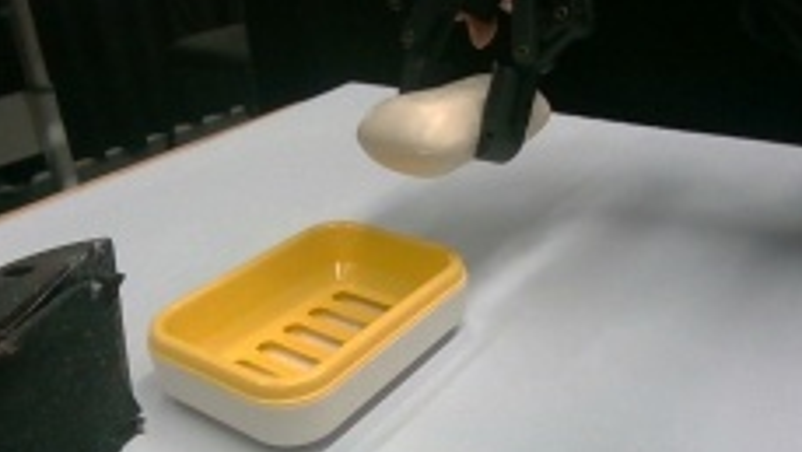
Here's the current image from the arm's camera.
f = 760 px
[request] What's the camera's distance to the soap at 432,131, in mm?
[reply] Close to 308 mm.
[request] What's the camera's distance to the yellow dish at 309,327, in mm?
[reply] Close to 360 mm.
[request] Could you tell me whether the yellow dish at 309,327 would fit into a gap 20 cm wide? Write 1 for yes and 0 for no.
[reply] 1
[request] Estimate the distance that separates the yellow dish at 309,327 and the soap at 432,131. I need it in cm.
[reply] It's about 11.5 cm.
